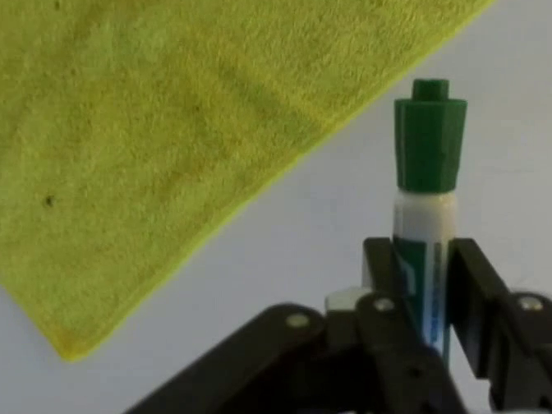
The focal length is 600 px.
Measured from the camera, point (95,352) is 375 millimetres away.
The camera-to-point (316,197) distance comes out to 342 millimetres.
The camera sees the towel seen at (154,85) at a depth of 346 millimetres.
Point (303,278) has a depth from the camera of 349 millimetres.
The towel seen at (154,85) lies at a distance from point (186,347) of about 156 millimetres.
